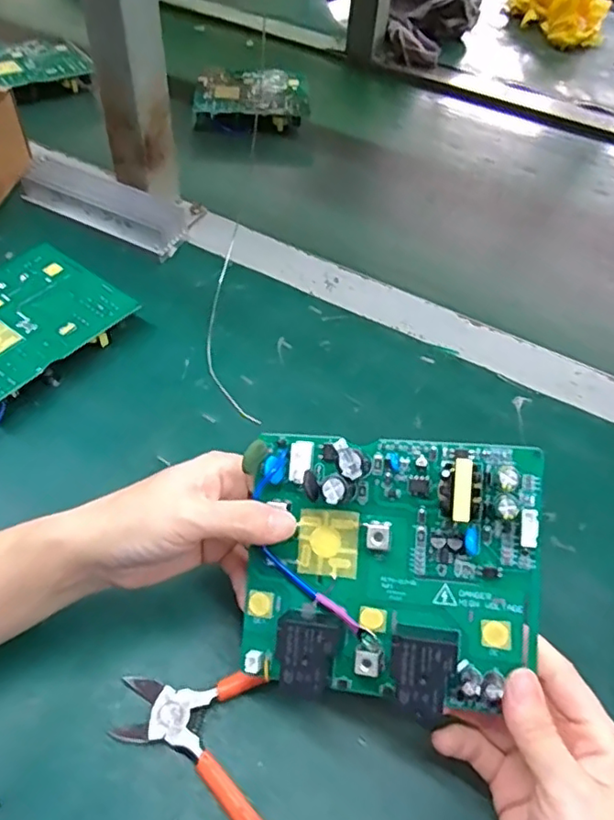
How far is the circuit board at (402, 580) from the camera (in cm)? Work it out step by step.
Edge pixels: (245, 582), (539, 580)
Actual size ≈ 13.0 cm
Size in pixels = √((539 − 245)² + (582 − 580)²) = 294 px
Focal length ≈ 600 px
Distance = focal length × actual size ÷ size in pixels = 600 × 13.0 ÷ 294 = 26.5 cm
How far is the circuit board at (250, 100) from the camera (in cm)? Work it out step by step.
Edge pixels: (193, 97), (309, 105)
Actual size ≈ 13.6 cm
Size in pixels = √((309 − 193)² + (105 − 97)²) = 116 px
Distance = focal length × actual size ÷ size in pixels = 600 × 13.6 ÷ 116 = 70.3 cm
